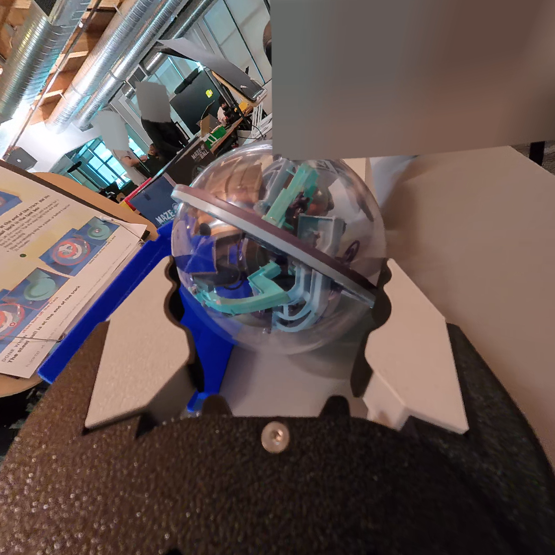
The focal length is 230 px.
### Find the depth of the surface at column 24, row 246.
About 34.5cm from the camera.

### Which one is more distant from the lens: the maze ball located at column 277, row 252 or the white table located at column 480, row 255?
The white table is more distant.

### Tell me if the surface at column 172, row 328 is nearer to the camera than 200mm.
Yes.

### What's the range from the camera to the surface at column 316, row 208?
It's about 12.7cm away.

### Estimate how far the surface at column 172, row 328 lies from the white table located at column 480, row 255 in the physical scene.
Roughly 22.5cm in a straight line.

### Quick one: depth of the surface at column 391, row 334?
Around 8.0cm.

